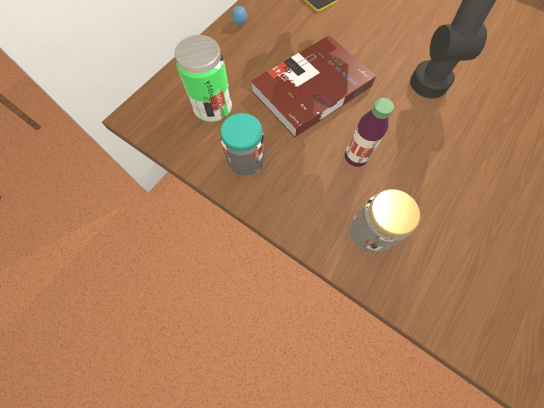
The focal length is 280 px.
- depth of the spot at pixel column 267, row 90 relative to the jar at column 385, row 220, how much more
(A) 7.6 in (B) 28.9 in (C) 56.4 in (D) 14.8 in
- (A)
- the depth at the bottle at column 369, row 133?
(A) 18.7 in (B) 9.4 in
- (A)
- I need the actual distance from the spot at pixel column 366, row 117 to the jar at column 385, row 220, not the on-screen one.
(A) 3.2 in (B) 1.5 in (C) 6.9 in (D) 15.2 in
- (C)
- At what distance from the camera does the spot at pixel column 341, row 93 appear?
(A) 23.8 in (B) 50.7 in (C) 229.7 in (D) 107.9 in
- (A)
